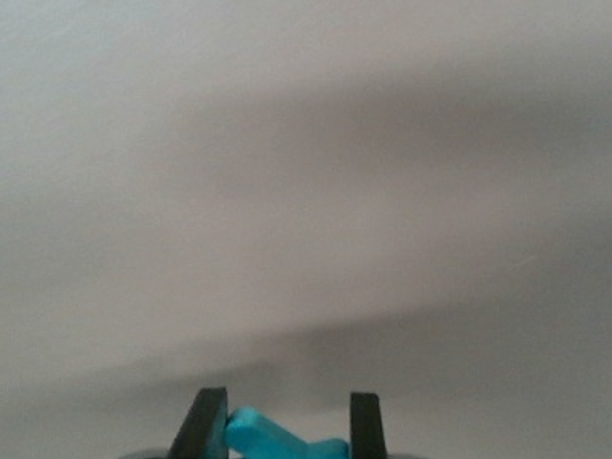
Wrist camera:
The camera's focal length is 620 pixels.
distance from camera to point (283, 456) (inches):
6.4
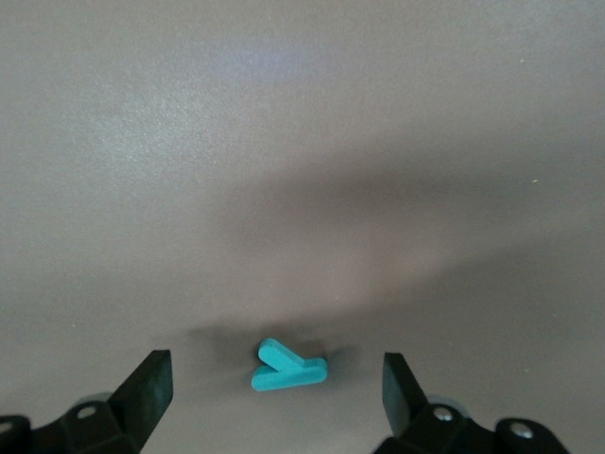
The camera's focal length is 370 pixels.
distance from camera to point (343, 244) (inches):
6.3
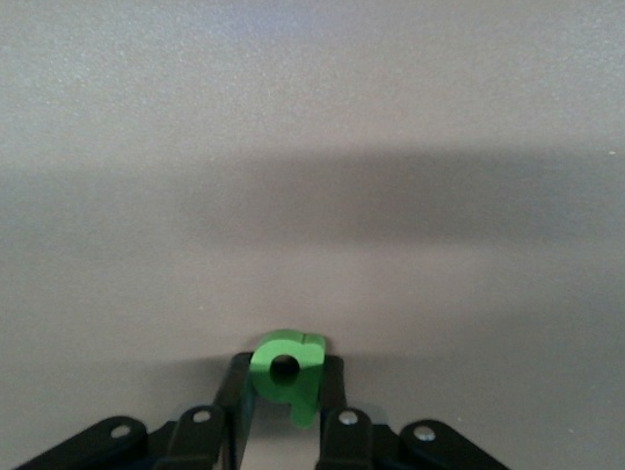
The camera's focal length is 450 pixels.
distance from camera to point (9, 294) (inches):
6.2
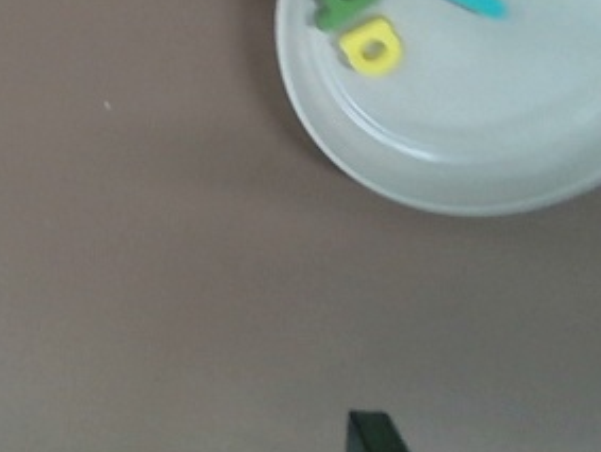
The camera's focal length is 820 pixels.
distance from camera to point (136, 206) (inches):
16.7
